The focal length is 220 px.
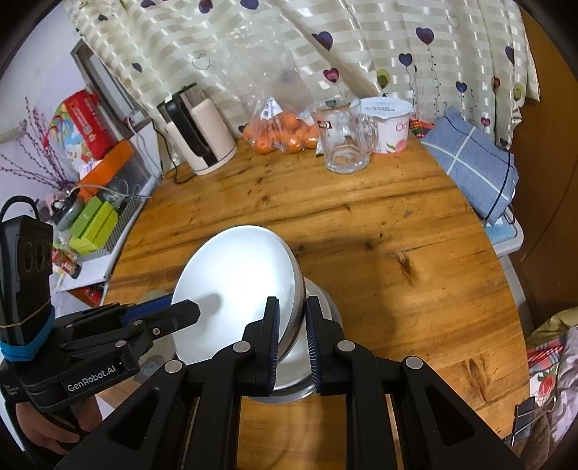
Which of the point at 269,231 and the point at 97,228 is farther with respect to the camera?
the point at 97,228

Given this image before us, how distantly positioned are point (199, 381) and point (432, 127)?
0.89m

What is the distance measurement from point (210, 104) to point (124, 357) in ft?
1.88

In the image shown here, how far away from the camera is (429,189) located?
28.0 cm

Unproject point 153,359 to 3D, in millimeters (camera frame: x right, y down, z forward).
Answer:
(-188, 159, 238)

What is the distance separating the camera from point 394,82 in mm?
494

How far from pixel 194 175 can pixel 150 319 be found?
1.796ft

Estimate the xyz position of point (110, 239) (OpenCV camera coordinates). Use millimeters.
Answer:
(-547, -19, 521)

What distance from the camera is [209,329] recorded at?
159 mm

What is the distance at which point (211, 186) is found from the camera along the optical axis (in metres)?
0.49

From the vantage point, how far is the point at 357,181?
33.9cm

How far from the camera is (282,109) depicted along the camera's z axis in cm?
42.3

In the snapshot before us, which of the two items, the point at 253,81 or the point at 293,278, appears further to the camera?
the point at 253,81

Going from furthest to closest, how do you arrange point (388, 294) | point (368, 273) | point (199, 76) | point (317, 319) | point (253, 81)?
point (199, 76) > point (253, 81) > point (368, 273) > point (388, 294) > point (317, 319)

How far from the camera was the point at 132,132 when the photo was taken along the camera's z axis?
619 millimetres

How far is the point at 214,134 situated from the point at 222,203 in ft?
0.69

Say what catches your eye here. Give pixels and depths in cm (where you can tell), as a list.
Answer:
- dish (325, 307)
- cluttered shelf (94, 216)
- blue cloth (469, 166): 44.2 cm
- yoghurt tub (388, 124): 30.0 cm

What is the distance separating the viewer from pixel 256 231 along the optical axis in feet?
0.52
